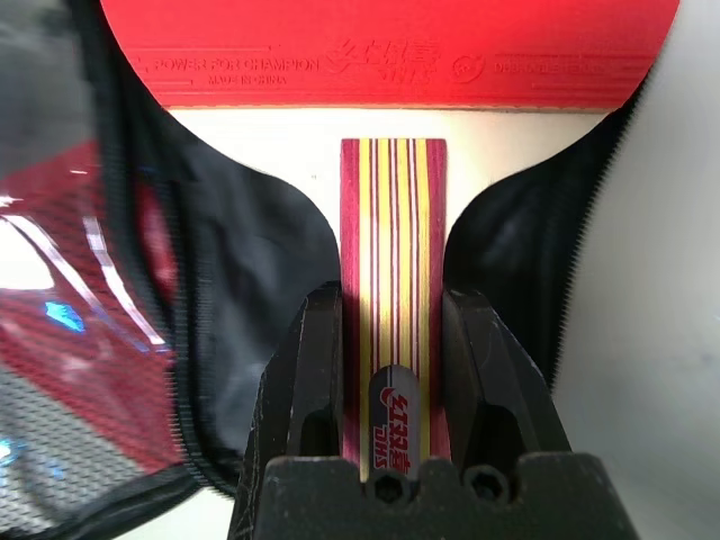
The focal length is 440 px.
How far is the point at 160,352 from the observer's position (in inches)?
6.19

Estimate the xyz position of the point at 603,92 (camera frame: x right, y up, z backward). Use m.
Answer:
(0.063, 0.045, -0.111)

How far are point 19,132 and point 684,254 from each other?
0.221 meters

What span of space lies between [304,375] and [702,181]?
0.406 feet

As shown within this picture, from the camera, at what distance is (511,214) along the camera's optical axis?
0.428 ft

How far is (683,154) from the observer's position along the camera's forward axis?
0.411ft

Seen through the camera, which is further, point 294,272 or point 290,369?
point 294,272

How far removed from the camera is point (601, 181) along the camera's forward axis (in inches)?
5.13

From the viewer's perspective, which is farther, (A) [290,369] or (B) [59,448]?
(B) [59,448]

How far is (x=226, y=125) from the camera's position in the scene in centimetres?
11.4

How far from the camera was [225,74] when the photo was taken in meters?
0.109

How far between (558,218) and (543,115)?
0.105ft

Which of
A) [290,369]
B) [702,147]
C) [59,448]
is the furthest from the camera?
[59,448]

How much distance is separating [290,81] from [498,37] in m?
0.051

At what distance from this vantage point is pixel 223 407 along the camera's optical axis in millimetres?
154

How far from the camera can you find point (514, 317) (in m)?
0.137

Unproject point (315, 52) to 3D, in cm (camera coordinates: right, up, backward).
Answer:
(-0.9, 5.2, -10.6)

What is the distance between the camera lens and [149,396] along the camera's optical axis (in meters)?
0.158

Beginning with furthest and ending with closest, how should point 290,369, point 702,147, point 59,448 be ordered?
point 59,448 → point 702,147 → point 290,369

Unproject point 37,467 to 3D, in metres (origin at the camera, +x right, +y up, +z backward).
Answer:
(-0.126, -0.079, -0.175)

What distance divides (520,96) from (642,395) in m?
0.093

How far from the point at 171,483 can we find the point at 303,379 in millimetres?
110
